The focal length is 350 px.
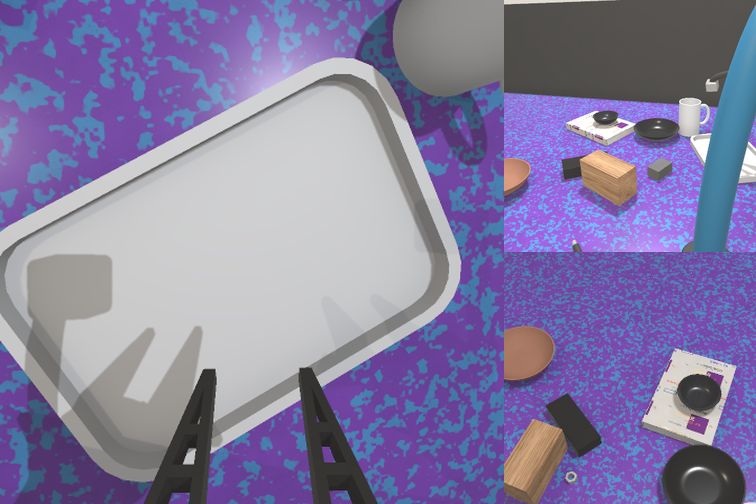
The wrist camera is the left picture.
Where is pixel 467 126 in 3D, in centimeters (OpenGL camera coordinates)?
(13.3, 7.8, -21.1)

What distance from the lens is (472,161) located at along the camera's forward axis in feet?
0.71

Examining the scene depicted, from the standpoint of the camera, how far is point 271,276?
20.7cm

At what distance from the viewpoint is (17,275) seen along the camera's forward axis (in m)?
0.18

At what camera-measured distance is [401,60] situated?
0.633ft

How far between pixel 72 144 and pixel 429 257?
21.9 cm

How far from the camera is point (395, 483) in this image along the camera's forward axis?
0.837 feet

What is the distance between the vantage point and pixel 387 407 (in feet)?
0.79

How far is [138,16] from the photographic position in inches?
6.76

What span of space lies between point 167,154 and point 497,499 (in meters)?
0.34

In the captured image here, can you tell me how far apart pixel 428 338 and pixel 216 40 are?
0.23m

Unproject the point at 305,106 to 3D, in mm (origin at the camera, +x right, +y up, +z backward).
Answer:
(30, 82, -190)

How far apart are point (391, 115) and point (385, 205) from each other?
0.05 metres

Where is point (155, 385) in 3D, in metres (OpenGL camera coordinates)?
(-0.057, -0.078, -0.209)

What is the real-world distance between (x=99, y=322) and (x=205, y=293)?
60 mm

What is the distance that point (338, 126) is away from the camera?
0.20 metres

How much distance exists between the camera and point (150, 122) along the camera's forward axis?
0.599ft
